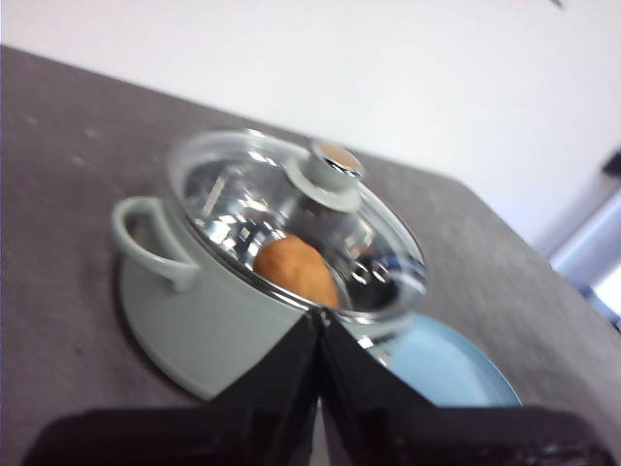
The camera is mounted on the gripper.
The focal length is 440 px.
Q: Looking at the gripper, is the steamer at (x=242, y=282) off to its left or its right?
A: left
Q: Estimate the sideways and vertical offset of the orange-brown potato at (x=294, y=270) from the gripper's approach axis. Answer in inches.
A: 0.8 inches to the left; 3.4 inches down
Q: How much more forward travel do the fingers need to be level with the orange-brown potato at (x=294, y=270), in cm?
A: approx. 22.0 centimeters
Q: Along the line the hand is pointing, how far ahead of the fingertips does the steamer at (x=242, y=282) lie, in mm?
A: approx. 129 millimeters
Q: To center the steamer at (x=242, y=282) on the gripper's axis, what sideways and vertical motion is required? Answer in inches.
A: 1.8 inches to the left; 2.0 inches down
